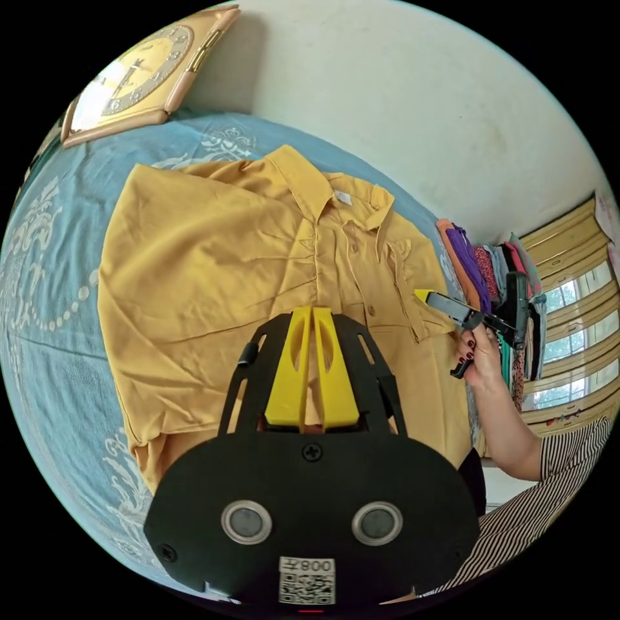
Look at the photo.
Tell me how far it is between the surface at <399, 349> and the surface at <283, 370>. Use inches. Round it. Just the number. 11
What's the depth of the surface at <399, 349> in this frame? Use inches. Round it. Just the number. 11
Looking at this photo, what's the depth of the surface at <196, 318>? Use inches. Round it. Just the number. 6
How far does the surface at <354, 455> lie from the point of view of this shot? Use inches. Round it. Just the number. 2
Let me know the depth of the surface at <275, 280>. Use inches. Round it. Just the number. 8
